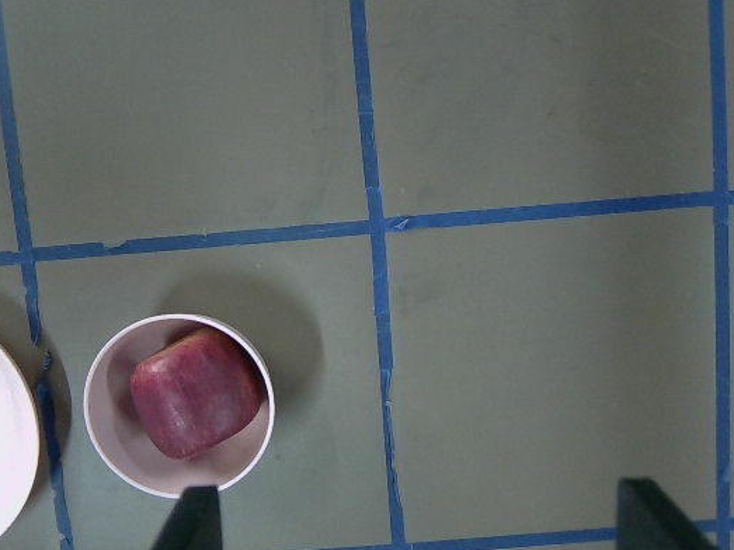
Prompt: Looking at this photo, what's the depth of the surface at [684, 195] in centimeters?
Response: 44.2 cm

Prompt: Is the surface at [118, 303] less than 80 cm away from where the picture was taken?
Response: yes

Prompt: Tell me the distance from the viewpoint to the surface at [141, 505]. In centimeters, please.
Response: 47.3 cm

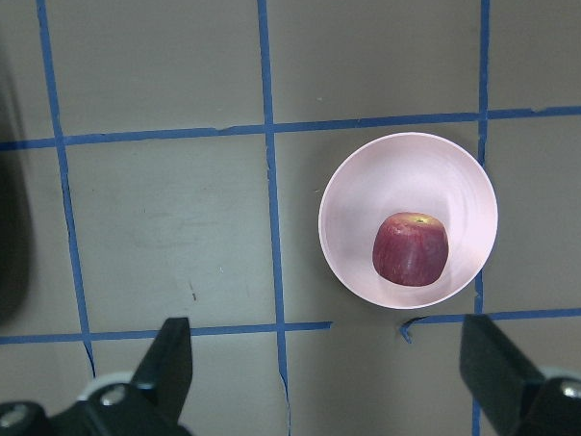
Prompt: Looking at this photo, what's the depth of the surface at [391, 96] in centimeters?
Response: 49.8 cm

Prompt: Is the surface at [40, 269] less than 23 cm away from where the picture was taken?
Response: no

Prompt: Tell me the distance from the viewpoint to the surface at [232, 77]. In centimeters, please.
Response: 49.6 cm

